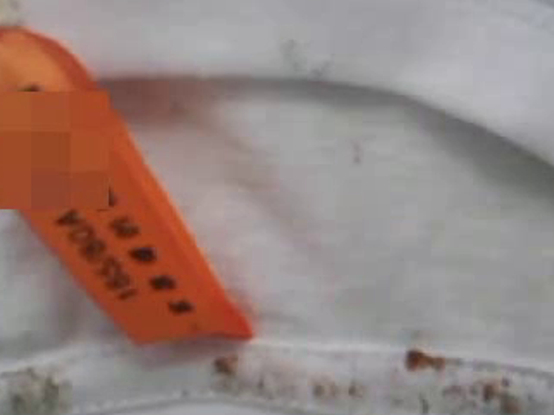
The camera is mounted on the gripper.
Since the orange neck tag seen at (97, 194) won't move, the collar seen at (297, 393) must go to the left in the image to meet it.
The way the collar seen at (297, 393) must go, vertically in the frame, to land at the orange neck tag seen at (97, 194) is up.
